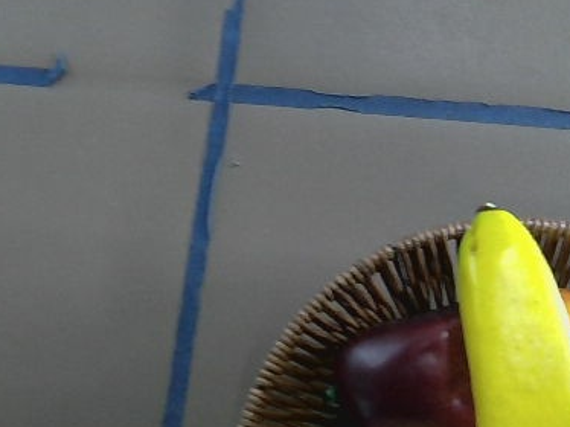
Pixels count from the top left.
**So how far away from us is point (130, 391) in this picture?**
13.5 inches.

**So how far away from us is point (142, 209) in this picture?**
14.2 inches.

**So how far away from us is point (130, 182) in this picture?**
14.4 inches.

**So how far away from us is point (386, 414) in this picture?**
11.0 inches.

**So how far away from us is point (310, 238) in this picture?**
13.8 inches.

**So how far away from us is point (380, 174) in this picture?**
13.9 inches.

